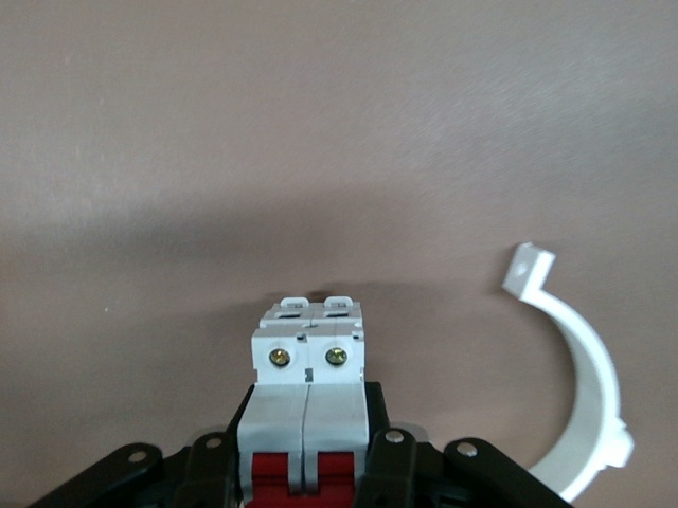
the circuit breaker @ (308, 398) vs the spot at pixel (132, 161) closest - The circuit breaker @ (308, 398)
the spot at pixel (424, 269) → the spot at pixel (119, 245) length - 0.14 m
depth at the spot at pixel (660, 262) - 0.18 m
closest between the spot at pixel (199, 52) and the spot at pixel (47, 344) - The spot at pixel (199, 52)
the spot at pixel (119, 245) camera depth - 0.18 m
the spot at pixel (618, 34) depth estimate - 0.16 m
